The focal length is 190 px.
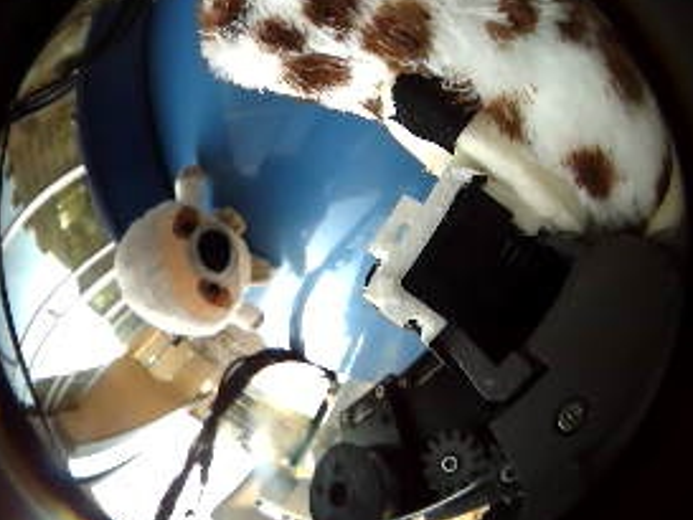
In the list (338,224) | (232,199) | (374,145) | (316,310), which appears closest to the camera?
(374,145)

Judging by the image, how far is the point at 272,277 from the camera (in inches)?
7.51

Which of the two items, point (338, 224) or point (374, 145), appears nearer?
point (374, 145)

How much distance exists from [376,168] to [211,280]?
0.362ft

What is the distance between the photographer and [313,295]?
0.188 m

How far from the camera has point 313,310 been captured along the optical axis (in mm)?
206

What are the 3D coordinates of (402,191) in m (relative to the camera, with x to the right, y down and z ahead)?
(0.030, -0.036, 0.096)

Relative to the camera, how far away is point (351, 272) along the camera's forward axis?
0.148 m

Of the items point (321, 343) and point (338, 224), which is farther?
point (321, 343)

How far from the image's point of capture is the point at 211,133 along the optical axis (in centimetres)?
11.3

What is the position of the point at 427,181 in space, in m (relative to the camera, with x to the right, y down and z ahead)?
(0.041, -0.038, 0.087)

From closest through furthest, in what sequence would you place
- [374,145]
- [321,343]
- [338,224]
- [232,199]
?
1. [374,145]
2. [338,224]
3. [232,199]
4. [321,343]

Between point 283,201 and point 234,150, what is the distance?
56 millimetres

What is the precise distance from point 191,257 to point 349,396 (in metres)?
0.376

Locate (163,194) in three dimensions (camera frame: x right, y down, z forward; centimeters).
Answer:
(-22.7, -7.7, 16.8)

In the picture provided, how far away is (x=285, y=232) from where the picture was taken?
0.489ft

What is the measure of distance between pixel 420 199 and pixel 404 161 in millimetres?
21

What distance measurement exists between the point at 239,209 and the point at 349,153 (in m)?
0.117

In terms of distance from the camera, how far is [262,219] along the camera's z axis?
0.496ft

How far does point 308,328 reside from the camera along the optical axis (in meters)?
0.240

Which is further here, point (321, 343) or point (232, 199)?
point (321, 343)

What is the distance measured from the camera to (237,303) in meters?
0.123

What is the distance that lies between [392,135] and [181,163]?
21.6cm
